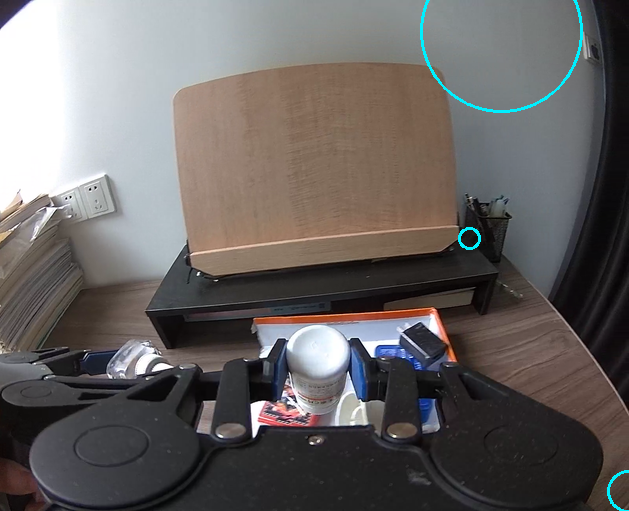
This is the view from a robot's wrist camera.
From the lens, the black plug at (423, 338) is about 29.5 centimeters away.
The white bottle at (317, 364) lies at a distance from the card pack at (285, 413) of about 19.1 centimeters.
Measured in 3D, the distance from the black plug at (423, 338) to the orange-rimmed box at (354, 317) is 9.1 centimeters.
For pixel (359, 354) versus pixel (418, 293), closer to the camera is pixel (359, 354).
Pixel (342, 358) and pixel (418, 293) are 29.6 centimeters apart.
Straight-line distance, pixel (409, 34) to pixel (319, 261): 41.8 centimeters.
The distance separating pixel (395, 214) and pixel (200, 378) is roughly 35.0 centimeters.
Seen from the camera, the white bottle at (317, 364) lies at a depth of 11.8 centimeters.
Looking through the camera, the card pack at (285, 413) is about 27.5 centimeters away.
